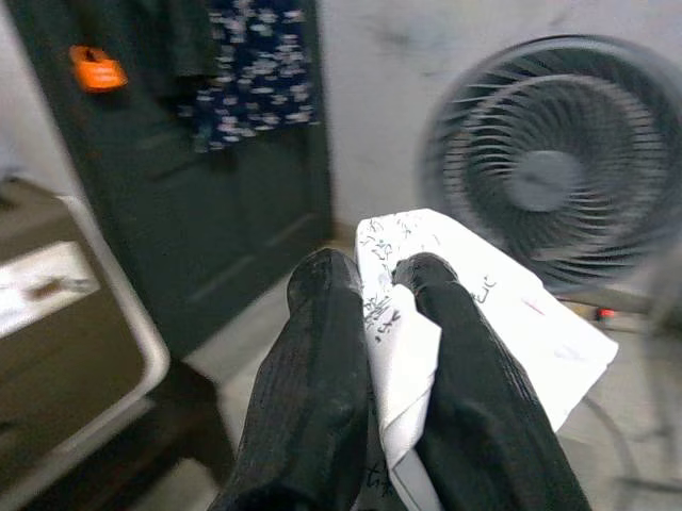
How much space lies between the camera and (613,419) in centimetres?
91.3

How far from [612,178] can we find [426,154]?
0.184 metres

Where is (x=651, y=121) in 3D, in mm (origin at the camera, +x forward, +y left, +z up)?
(394, -285, 119)

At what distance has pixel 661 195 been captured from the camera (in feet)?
1.345

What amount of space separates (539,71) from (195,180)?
0.853 meters

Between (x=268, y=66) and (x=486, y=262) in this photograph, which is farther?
(x=268, y=66)

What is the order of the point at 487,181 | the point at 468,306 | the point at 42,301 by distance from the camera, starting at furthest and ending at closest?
the point at 487,181 > the point at 42,301 > the point at 468,306

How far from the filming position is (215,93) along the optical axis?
0.986 m

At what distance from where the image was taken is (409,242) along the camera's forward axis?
0.112 m

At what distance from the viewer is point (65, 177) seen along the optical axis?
2.713 ft

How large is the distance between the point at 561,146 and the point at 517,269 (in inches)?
14.57

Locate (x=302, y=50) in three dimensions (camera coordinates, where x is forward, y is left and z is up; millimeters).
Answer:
(1121, 102, 523)

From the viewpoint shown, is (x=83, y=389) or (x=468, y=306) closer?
(x=468, y=306)

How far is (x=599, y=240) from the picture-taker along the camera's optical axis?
44.3 centimetres

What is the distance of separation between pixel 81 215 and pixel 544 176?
0.449 metres

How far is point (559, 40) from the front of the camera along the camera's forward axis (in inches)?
15.83

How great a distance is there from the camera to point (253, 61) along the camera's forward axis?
1.075m
